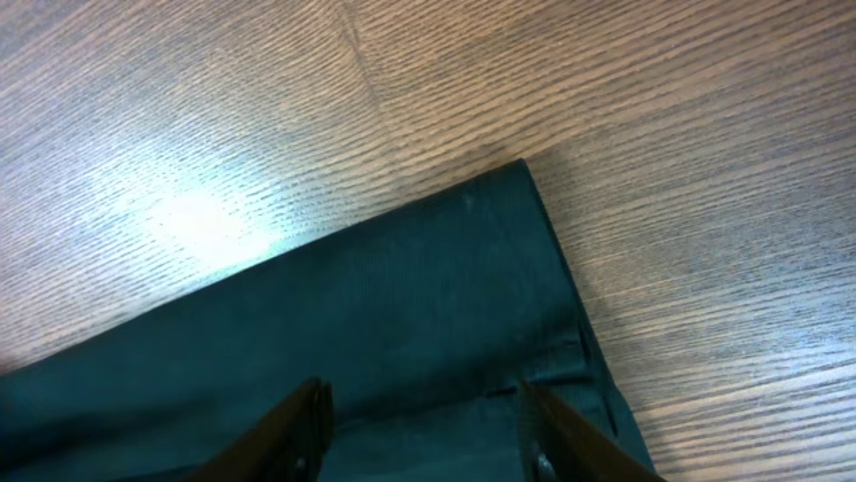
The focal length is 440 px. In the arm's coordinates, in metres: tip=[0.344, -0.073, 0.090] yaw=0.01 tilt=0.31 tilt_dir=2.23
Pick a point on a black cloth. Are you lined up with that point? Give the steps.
Black cloth: at (417, 308)
Going straight down, the gripper lands at: (467, 280)
Error right in the image ≈ -0.022 m
Error up in the image ≈ -0.015 m
Image right, in the arm's axes = (cos(yaw), sin(yaw)) = (cos(0.01), sin(0.01)) = (1.000, 0.010)
Image up, in the arm's axes = (-sin(yaw), cos(yaw)) = (-0.010, 1.000)
Move = error right × image right + error up × image up = -0.022 × (1.000, 0.010) + (-0.015) × (-0.010, 1.000) = (-0.022, -0.015) m
Goal = tip + move = (0.344, -0.073) + (-0.022, -0.015) = (0.322, -0.088) m
Length of the move = √((-0.022)² + (-0.015)²) = 0.027 m
Lined up (within 0.02 m)? 0.027 ≥ 0.02, so no
